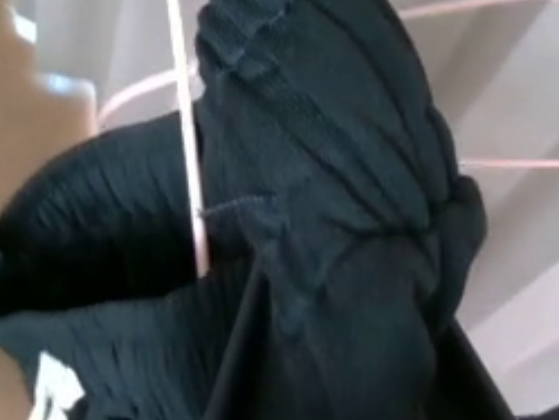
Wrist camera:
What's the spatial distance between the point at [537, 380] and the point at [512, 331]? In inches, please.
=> 4.4in
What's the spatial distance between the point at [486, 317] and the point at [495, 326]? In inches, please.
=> 0.8in
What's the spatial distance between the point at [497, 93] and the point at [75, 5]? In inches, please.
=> 36.4in
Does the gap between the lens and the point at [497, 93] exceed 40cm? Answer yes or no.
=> yes
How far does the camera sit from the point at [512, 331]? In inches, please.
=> 46.4in
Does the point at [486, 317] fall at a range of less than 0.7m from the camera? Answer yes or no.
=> no
